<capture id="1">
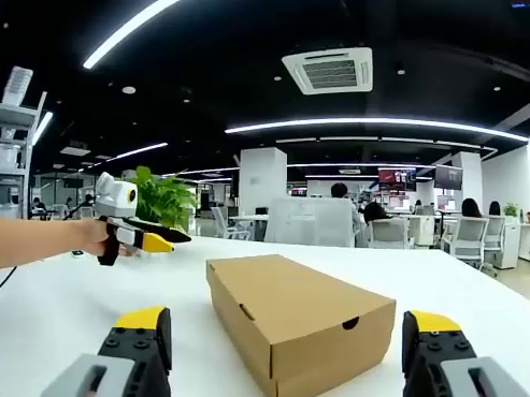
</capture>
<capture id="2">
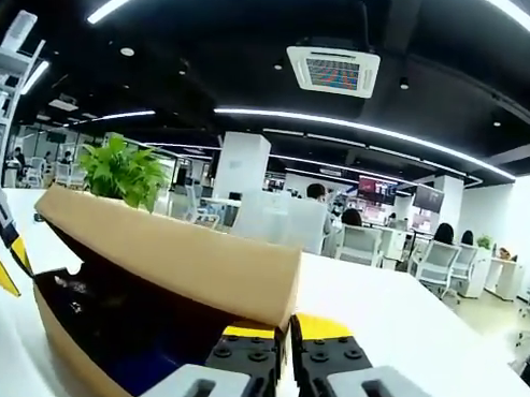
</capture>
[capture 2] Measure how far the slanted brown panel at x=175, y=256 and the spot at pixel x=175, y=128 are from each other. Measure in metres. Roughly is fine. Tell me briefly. Straight line: 5.7 m.
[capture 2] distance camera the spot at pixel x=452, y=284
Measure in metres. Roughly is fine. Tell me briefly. The depth is 2.5 m.
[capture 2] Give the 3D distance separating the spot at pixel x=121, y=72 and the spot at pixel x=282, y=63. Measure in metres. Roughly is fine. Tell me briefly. Roughly 2.7 m in a straight line.
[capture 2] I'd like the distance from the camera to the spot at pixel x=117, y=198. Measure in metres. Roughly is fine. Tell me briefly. Looks like 0.6 m.
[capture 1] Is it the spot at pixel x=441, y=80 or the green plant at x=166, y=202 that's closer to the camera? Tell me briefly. Going with the green plant at x=166, y=202.
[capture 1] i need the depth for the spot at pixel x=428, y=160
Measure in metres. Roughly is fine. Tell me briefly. 4.8 m.
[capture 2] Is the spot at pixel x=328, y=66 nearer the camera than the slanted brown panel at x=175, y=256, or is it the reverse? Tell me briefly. Closer: the slanted brown panel at x=175, y=256
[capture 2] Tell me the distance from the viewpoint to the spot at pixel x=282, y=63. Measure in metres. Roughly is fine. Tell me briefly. Maybe 2.4 m.
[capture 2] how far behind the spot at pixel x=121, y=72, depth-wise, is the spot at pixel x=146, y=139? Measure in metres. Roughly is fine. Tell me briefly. Roughly 2.5 m farther from the camera.
